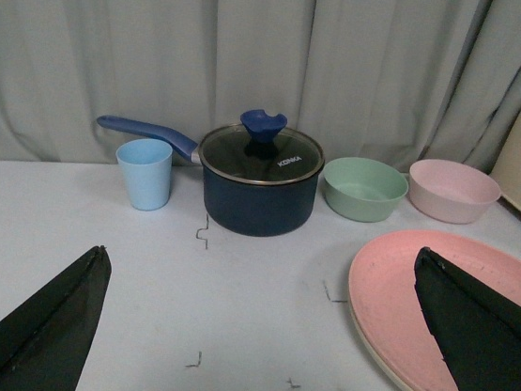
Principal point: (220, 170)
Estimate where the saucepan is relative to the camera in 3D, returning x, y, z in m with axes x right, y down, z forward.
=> (0.067, 0.027, 0.455)
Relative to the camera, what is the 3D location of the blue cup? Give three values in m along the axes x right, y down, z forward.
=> (-0.116, -0.022, 0.559)
